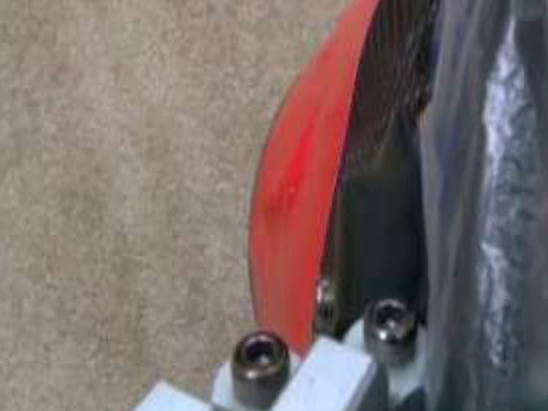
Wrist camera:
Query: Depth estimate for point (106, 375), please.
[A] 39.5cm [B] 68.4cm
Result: [A]
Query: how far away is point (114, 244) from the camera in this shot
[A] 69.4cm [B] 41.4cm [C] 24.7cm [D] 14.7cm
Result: [B]
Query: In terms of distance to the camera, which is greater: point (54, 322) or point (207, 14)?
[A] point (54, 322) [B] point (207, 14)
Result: [B]
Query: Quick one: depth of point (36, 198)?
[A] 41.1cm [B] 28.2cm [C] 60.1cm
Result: [A]
